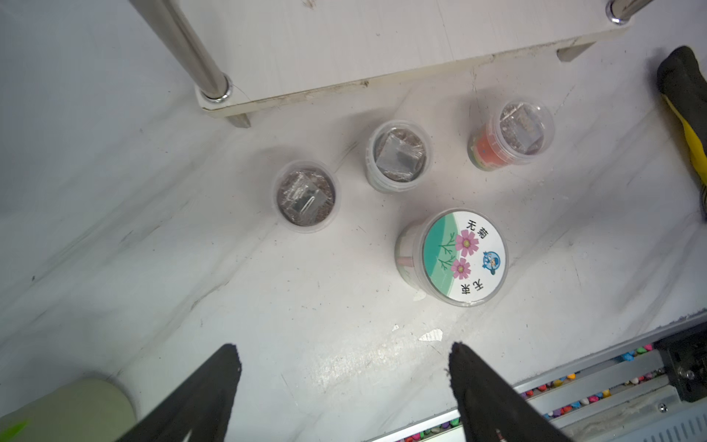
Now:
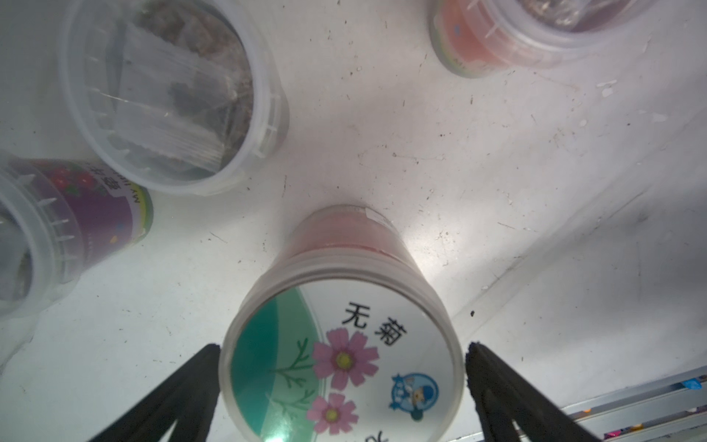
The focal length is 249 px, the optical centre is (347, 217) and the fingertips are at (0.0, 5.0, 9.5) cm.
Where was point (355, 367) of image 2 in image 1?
[470, 246]
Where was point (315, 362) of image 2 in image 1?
[456, 243]
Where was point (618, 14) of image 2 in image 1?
[539, 150]
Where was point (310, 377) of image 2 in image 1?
[453, 250]
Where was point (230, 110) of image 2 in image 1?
[416, 161]
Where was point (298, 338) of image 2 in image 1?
[450, 232]
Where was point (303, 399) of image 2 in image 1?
[450, 260]
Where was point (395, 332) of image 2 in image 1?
[484, 233]
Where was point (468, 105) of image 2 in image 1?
[485, 182]
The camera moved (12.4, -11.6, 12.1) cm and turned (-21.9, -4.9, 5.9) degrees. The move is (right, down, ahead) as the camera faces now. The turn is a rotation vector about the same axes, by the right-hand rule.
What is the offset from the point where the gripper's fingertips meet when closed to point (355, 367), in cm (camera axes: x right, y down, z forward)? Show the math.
In image 1: (470, 246)
Lens distortion: small
With the camera's turn undone = (470, 246) rotated by (21.9, 4.9, -5.9) degrees = (501, 133)
Shift in y = 133 - 367 = -234 px
Pixels from centre = 133 - 217 = -84 px
Depth = (focal length · move down - pixels from centre · move ahead) / shift = (249 · (-11.6) - (-84) · 12.1) / (-234) = (-2888.4 - (-1016.4)) / (-234) = -1872 / (-234) = 8.0 cm
Right of the camera ≈ 0.3 cm
Down from the camera ≈ 4.5 cm
From the fingertips = (right, down, depth) - fingertips = (0.3, 4.5, 8.0) - (0.0, 5.0, 9.5) = (0.3, -0.5, -1.5) cm
Would the fingertips close on that exact spot? maybe
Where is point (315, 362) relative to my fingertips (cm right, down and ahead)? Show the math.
In image 1: (456, 243)
Lens distortion: small
With the camera's turn undone = (456, 243) rotated by (21.9, 4.9, -5.9) degrees = (485, 131)
Shift in y = 131 - 362 = -231 px
Pixels from centre = 131 - 217 = -86 px
Depth = (focal length · move down - pixels from centre · move ahead) / shift = (249 · (-11.6) - (-86) · 12.1) / (-231) = (-2888.4 - (-1040.6)) / (-231) = -1847.8 / (-231) = 8.0 cm
Right of the camera ≈ -1.0 cm
Down from the camera ≈ 4.4 cm
From the fingertips = (right, down, depth) - fingertips = (-1.0, 4.4, 8.0) - (0.0, 5.0, 9.5) = (-1.0, -0.6, -1.5) cm
Would the fingertips close on that exact spot? maybe
